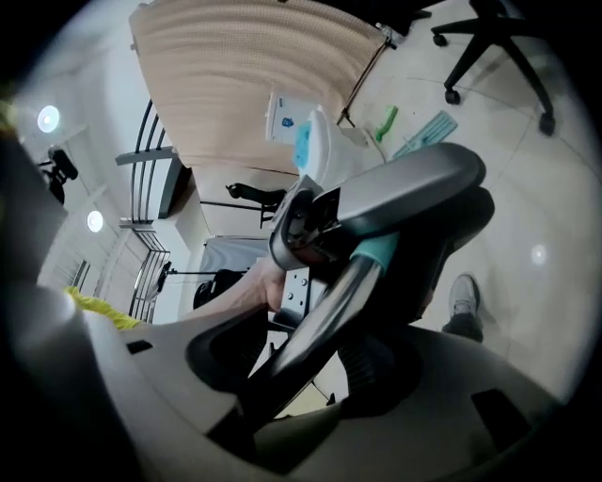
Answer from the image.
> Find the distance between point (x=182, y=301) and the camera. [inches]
About 93.2 inches
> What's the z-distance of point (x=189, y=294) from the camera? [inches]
About 97.5 inches
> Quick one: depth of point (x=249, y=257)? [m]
About 2.574 metres
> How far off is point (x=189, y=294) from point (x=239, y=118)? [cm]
About 327.8 centimetres
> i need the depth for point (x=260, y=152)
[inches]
About 56.1 inches
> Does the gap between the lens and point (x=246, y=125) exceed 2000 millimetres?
Nope
